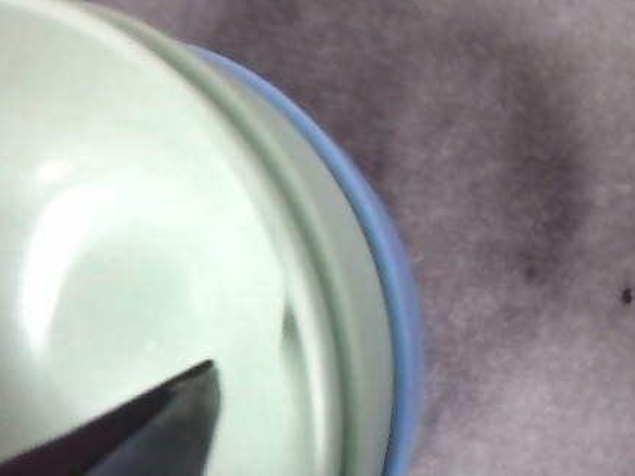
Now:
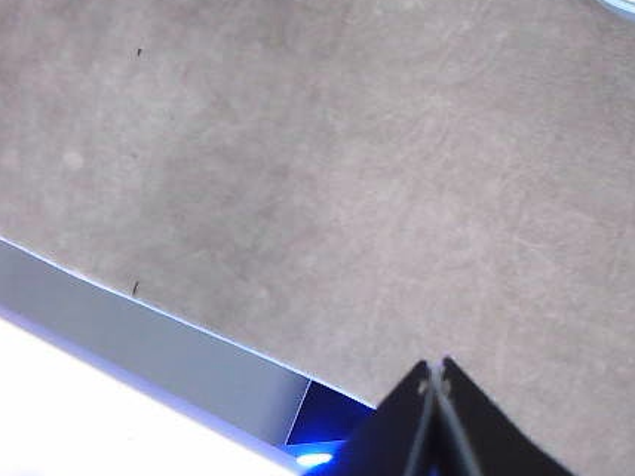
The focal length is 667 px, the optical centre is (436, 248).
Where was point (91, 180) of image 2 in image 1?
out of view
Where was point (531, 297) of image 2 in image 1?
out of view
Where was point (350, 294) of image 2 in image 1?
out of view
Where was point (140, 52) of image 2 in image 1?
out of view
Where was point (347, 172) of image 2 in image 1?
out of view
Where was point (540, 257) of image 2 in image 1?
out of view
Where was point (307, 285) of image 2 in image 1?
out of view
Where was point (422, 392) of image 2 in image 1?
on the gripper
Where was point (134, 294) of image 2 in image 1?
out of view
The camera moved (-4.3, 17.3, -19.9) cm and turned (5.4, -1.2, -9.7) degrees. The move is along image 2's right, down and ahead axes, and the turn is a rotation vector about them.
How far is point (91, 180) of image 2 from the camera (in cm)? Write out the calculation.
Match in image 1: out of view, so can't triangulate
Depth by eye ~ 44.9 cm
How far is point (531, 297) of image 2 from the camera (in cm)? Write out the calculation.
Match in image 1: out of view, so can't triangulate
Depth by eye ~ 35.1 cm
